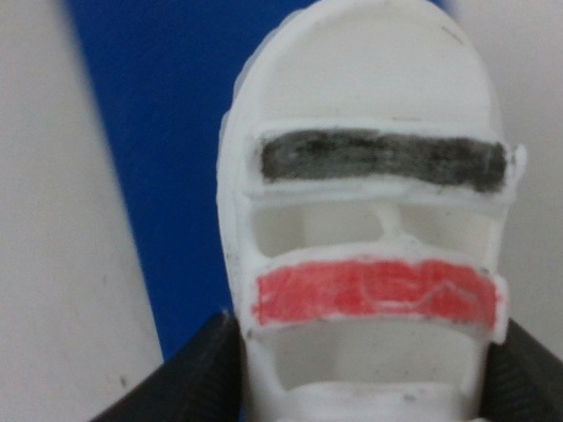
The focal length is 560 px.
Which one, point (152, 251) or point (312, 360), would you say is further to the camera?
point (152, 251)

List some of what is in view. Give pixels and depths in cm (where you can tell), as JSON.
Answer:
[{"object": "shoe", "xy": [369, 175], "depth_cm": 8.9}, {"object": "mat", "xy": [158, 151]}]

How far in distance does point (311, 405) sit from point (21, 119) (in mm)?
113

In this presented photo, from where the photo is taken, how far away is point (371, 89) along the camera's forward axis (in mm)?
93

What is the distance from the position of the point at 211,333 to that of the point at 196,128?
0.066 metres

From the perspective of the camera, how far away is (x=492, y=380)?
102 millimetres

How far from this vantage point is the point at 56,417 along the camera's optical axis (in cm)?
17.6

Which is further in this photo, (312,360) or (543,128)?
(543,128)

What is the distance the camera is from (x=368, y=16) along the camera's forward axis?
97 mm

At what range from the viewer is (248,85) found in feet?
0.318

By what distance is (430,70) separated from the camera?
0.095m

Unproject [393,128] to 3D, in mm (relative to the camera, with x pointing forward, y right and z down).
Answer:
(89, 18, -13)

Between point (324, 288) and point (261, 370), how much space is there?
0.061 feet

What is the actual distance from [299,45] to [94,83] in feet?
0.250

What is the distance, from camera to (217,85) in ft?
0.495

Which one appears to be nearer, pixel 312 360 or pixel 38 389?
pixel 312 360

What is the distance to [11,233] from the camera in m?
0.162

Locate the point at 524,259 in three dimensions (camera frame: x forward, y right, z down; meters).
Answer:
(0.175, 0.078, 0.016)
